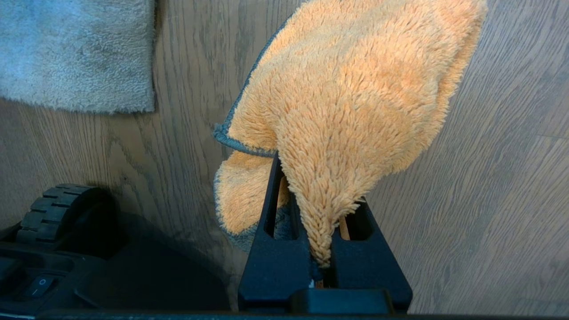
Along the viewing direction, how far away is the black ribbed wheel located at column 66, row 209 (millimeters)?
Roughly 387 millimeters.

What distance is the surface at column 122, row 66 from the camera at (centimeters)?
Roughly 38.0 centimeters.

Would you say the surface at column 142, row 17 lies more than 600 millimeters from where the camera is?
No.

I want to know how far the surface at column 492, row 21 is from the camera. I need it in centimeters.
Roughly 33.6 centimeters.

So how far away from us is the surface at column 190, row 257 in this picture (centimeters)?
Roughly 53.7 centimeters.

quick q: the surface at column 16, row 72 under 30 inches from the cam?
Yes.

